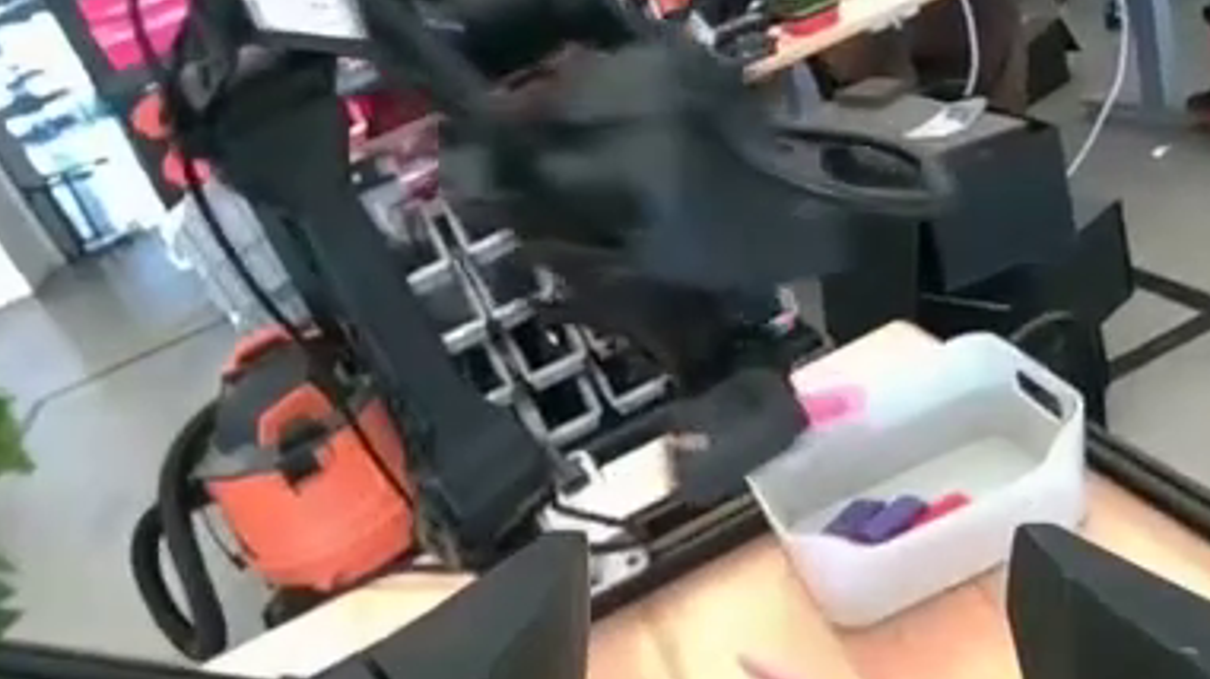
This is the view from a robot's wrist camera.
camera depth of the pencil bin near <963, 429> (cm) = 72.5
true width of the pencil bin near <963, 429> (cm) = 19.9
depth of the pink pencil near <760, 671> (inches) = 24.2
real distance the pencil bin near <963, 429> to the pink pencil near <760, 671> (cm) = 23.3
